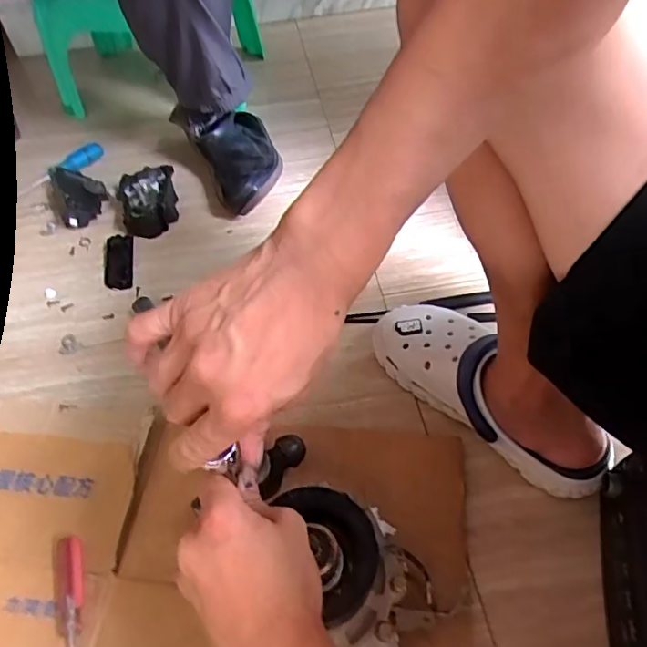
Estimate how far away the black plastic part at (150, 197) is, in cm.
84.9
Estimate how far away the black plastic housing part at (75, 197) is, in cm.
86.6
